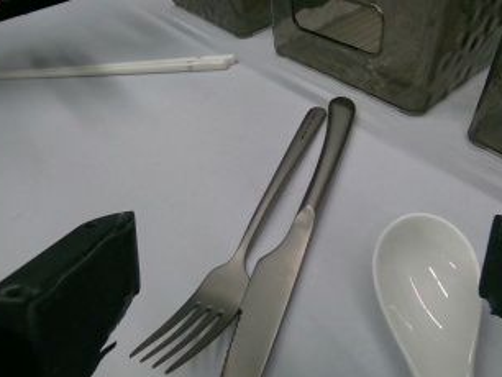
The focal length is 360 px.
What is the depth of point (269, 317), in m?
0.152
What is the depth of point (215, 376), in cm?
14.0
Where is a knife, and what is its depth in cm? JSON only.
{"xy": [273, 277], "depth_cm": 16.4}
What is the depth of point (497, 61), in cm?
17.6
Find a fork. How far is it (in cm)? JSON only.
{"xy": [207, 310], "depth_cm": 15.8}
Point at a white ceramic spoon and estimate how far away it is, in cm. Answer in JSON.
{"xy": [425, 263], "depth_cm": 14.6}
